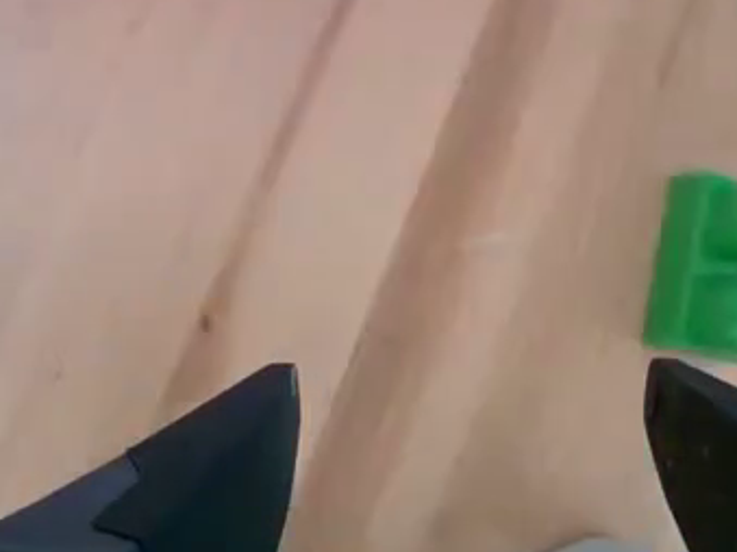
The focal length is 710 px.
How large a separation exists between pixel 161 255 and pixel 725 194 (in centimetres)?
19.2

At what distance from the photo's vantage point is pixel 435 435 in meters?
0.23

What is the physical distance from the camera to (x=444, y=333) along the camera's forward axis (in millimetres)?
233

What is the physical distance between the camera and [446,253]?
0.23m

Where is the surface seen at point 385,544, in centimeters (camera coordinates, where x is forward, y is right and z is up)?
(22.7, 0.6, -8.7)

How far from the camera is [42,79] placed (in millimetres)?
194

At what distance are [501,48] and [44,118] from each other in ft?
0.47

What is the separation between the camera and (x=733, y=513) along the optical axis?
0.259 feet

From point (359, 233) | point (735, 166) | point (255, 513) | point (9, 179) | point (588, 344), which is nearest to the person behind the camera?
point (255, 513)

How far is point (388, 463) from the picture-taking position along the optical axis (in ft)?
0.74

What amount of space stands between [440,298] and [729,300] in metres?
0.10

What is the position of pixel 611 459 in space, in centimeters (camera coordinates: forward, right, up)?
(25.5, 9.0, -6.8)

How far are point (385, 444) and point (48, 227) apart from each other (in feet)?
0.39

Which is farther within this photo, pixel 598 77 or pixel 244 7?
pixel 598 77

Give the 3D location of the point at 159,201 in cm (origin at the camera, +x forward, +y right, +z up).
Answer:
(20.4, -5.9, 2.1)

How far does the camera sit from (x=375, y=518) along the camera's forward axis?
226 millimetres

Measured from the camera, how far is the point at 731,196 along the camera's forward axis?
243 mm

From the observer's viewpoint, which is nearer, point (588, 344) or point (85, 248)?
point (85, 248)

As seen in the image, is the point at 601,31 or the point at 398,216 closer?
the point at 398,216

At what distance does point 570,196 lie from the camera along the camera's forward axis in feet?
0.81

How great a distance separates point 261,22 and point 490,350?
0.13 meters

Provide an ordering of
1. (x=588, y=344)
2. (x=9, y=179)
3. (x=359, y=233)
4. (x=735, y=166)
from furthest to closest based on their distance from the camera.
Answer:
1. (x=735, y=166)
2. (x=588, y=344)
3. (x=359, y=233)
4. (x=9, y=179)

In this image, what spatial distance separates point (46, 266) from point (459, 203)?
12.6 centimetres
